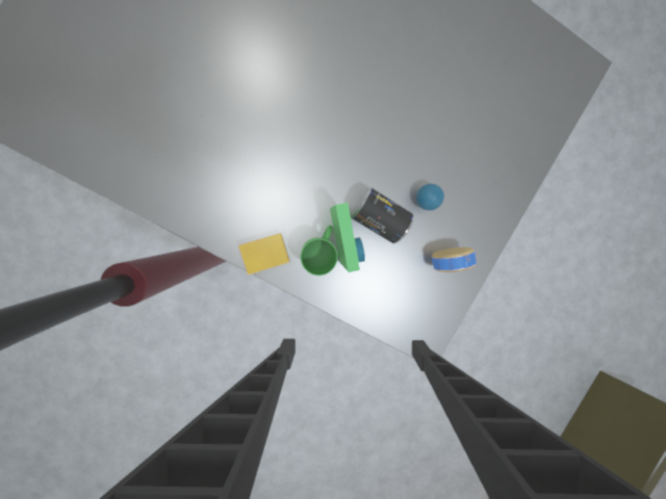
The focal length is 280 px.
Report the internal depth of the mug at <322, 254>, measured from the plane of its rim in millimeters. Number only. 82
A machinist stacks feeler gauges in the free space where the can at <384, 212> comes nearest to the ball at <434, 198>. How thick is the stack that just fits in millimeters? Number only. 27
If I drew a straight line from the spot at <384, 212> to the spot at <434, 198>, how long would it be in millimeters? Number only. 113
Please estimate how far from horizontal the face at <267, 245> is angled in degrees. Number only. 0
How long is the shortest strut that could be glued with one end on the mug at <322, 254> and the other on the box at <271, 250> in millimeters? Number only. 26
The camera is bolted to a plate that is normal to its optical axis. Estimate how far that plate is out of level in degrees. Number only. 8
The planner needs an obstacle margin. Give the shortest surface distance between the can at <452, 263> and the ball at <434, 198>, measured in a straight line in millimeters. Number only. 93
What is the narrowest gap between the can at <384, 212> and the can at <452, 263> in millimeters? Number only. 85
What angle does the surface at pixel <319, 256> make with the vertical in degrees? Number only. 90
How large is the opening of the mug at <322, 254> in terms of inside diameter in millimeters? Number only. 67
